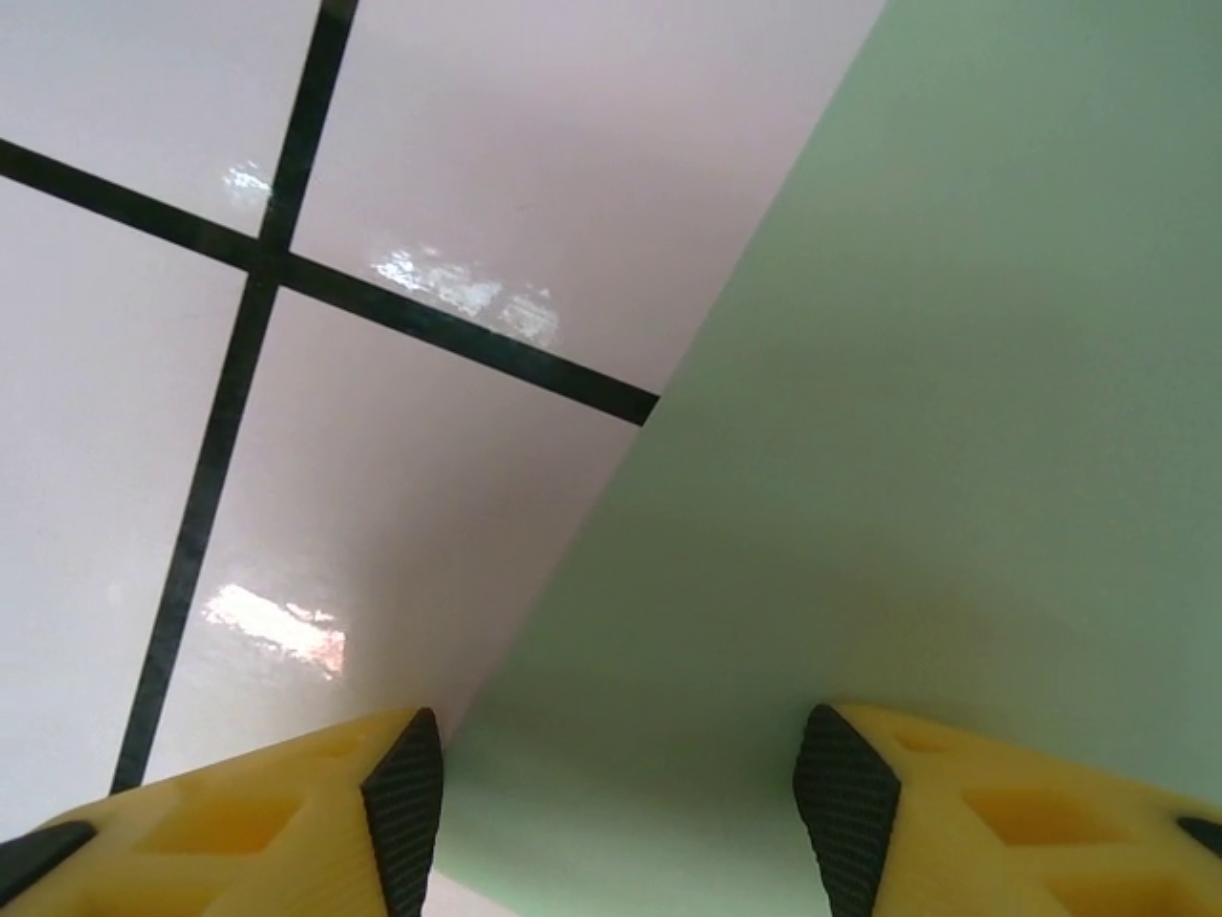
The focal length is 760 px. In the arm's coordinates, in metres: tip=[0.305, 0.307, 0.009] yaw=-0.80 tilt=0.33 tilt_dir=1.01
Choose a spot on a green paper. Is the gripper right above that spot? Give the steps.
Green paper: at (919, 384)
Going straight down, the gripper lands at: (627, 744)
Offset right in the picture ≈ 0.033 m
Offset up in the picture ≈ 0.044 m
Picture right, in the arm's axes = (cos(yaw), sin(yaw)) = (cos(-0.80), sin(-0.80)) = (0.697, -0.717)
Picture up, in the arm's axes = (-sin(yaw), cos(yaw)) = (0.717, 0.697)
Move = offset right × picture right + offset up × picture up = 0.033 × (0.697, -0.717) + 0.044 × (0.717, 0.697) = (0.055, 0.007) m
Goal = tip + move = (0.305, 0.307) + (0.055, 0.007) = (0.360, 0.314) m
Length of the move = √(0.055² + 0.007²) = 0.055 m
Lined up (within 0.02 m)? 0.055 ≥ 0.02, so no
